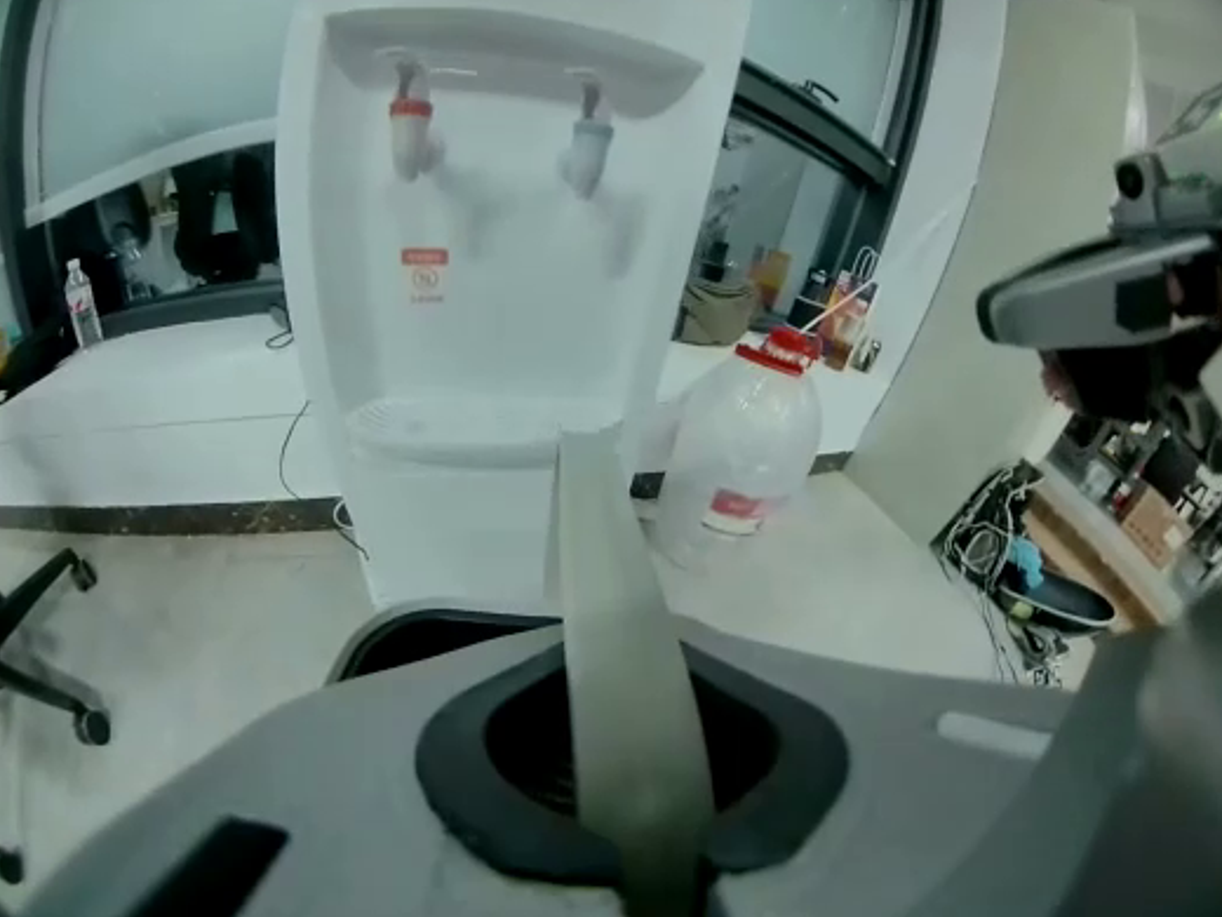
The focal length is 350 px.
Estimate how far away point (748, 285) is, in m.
0.807
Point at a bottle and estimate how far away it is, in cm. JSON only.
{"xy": [750, 422], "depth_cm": 54.7}
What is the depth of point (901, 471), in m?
1.017
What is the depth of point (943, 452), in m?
0.891
